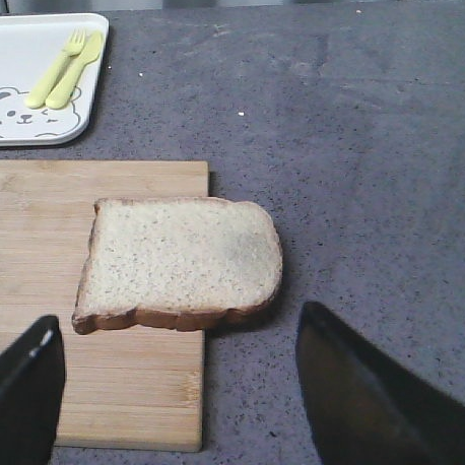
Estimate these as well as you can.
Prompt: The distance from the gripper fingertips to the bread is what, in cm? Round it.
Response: Around 23 cm

